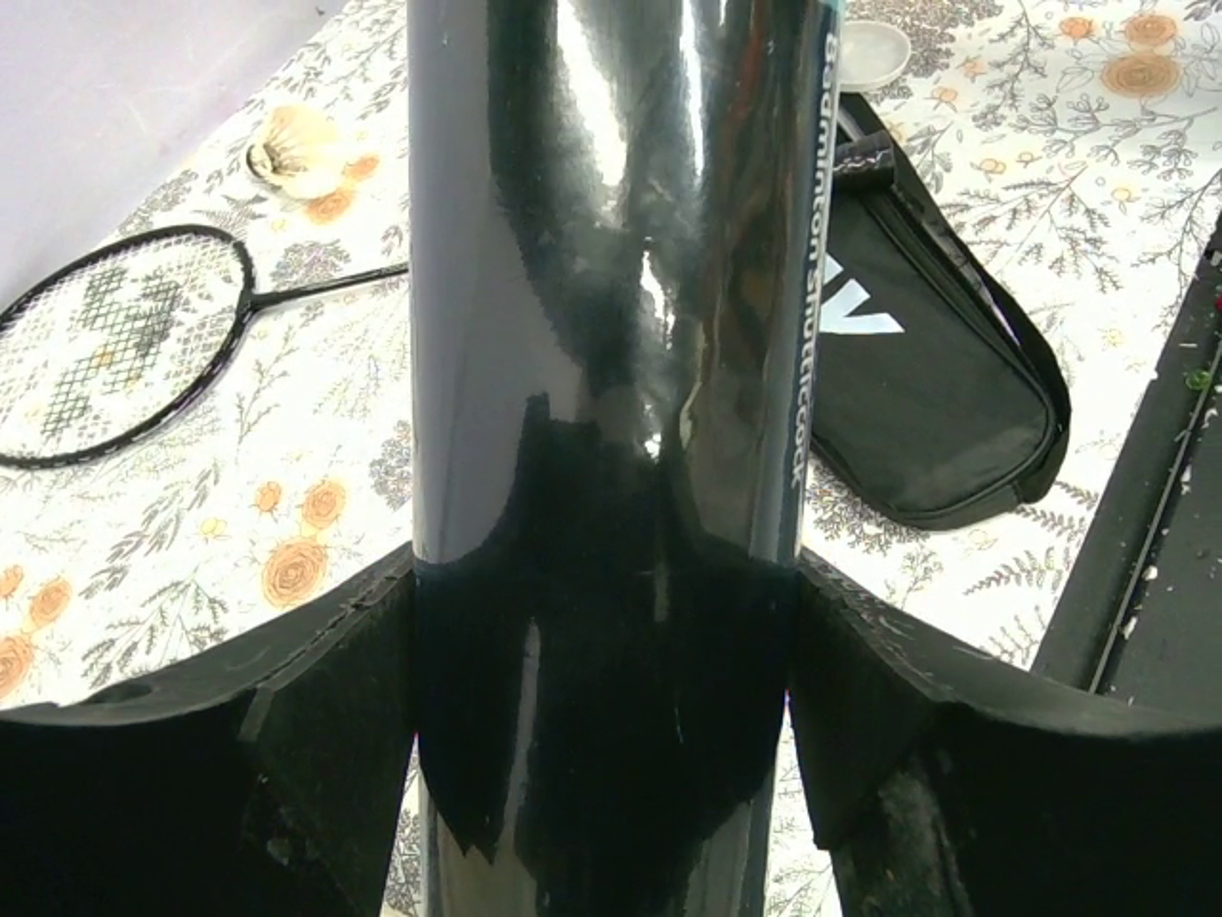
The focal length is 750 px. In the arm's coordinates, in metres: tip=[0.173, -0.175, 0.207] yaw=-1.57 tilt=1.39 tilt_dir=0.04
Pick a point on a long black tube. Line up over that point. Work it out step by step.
Long black tube: at (621, 161)
Spot straight below the gripper: (604, 562)
Gap right in the picture ~ 0.021 m
Gap up in the picture ~ 0.017 m
Picture right, in the arm's axes = (cos(yaw), sin(yaw)) = (cos(-1.57), sin(-1.57)) = (0.001, -1.000)
Picture up, in the arm's axes = (-sin(yaw), cos(yaw)) = (1.000, 0.001)
Move = gap right * picture right + gap up * picture up = 0.021 * (0.001, -1.000) + 0.017 * (1.000, 0.001) = (0.017, -0.021) m
Goal = tip + move = (0.173, -0.175) + (0.017, -0.021) = (0.190, -0.196) m
Length of the move = sqrt(0.017**2 + (-0.021)**2) = 0.027 m
Lined up before moving (within 0.02 m)? 0.027 >= 0.02, so no
